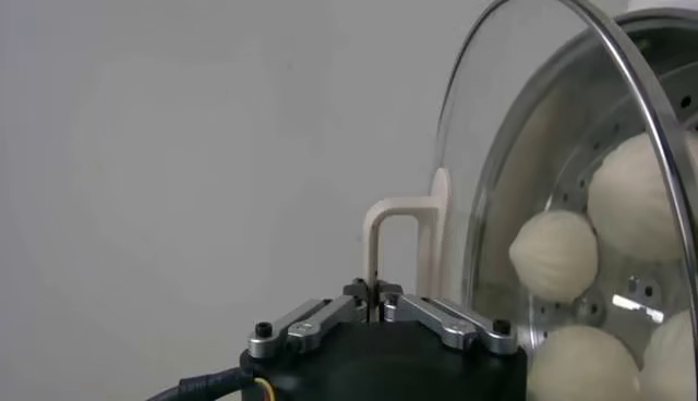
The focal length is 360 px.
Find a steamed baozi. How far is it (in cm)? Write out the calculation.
Position in the image: (553, 255)
Opposite edges: (528, 220), (586, 289)
Span in pixels = √((586 - 528)² + (289 - 220)²) = 90 px
True span ≈ 7.0 cm
Depth = focal length × true span / span in pixels = 360 × 7.0 / 90 = 28.0 cm
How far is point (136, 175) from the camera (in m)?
0.542
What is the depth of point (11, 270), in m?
0.575
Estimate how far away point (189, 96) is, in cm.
51.6
